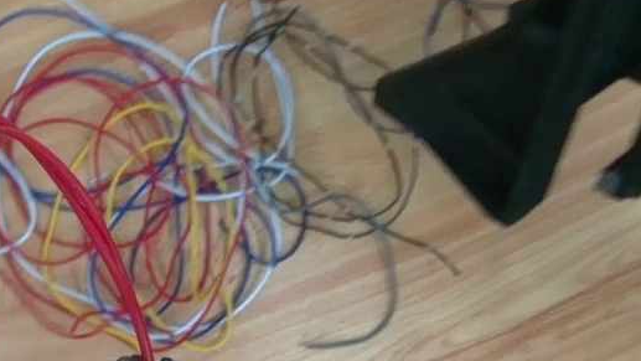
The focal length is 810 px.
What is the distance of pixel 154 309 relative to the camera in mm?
360

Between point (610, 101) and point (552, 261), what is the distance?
0.281 feet

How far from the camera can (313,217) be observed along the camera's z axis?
1.279 ft

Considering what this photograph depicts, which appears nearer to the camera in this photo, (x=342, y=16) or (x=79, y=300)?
(x=79, y=300)

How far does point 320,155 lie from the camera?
1.294 ft

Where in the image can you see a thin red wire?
(86, 217)

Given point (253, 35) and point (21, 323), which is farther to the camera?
point (253, 35)

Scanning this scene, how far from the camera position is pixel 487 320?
16.27 inches

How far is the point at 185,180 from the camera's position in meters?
0.371

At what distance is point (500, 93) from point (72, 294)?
0.643 feet

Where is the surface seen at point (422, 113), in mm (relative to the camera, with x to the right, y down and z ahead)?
(35, -23, 309)

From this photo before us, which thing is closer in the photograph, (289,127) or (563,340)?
(289,127)

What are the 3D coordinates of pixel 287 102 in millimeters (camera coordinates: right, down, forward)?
(-18, -36, 390)

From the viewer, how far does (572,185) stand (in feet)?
1.424

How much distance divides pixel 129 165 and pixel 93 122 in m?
0.026

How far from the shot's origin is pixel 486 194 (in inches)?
11.59

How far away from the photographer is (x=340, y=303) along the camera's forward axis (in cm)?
39.0

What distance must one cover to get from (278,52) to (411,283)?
0.418ft
